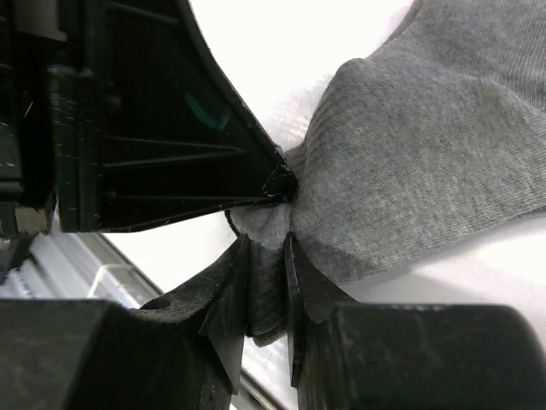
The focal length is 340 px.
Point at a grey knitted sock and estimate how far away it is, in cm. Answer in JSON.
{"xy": [421, 153], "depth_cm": 12.1}
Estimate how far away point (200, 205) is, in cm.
12.1
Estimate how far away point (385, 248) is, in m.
0.12
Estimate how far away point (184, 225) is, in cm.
19.5
